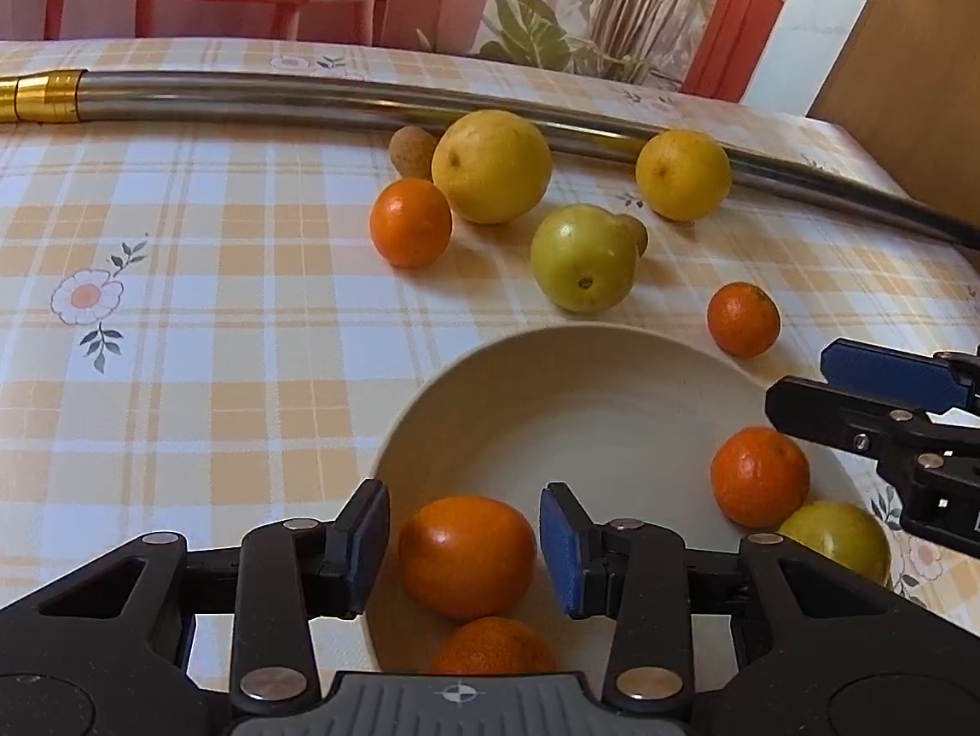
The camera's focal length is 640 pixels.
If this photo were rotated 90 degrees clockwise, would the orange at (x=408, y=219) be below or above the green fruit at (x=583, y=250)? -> above
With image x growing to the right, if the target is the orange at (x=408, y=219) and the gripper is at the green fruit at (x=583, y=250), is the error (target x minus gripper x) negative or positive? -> negative
